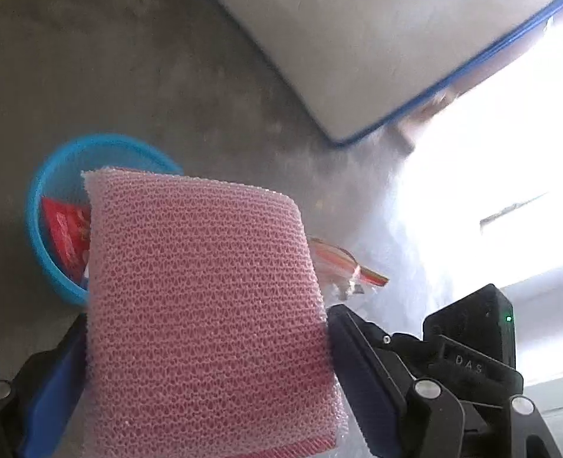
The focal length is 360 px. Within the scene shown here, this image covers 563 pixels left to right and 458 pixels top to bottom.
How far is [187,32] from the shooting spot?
3.272 ft

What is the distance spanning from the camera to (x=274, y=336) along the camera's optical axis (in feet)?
0.36

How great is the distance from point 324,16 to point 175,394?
1.21m

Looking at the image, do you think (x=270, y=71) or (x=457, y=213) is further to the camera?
(x=457, y=213)

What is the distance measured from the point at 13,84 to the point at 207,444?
32.20 inches

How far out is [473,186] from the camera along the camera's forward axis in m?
2.30

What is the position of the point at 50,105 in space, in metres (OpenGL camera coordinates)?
(-0.478, 0.266, -0.622)

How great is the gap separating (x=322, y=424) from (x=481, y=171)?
2562 millimetres

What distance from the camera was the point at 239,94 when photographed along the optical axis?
3.419 feet

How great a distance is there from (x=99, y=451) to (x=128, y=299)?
4.7 centimetres

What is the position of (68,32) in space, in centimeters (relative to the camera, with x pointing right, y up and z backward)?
(-52.0, 51.1, -70.4)

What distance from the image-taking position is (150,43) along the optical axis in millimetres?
879

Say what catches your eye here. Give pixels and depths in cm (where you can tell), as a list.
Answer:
- red packet (63, 228): 42.2 cm
- pink mesh sponge (201, 263)
- blue mesh basket (106, 141)

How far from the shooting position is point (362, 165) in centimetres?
137.4

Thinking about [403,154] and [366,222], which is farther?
[403,154]

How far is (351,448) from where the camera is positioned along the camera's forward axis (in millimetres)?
875

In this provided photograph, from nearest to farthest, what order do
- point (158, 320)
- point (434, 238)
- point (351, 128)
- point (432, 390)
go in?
point (432, 390) < point (158, 320) < point (351, 128) < point (434, 238)

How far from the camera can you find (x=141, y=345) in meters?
0.09
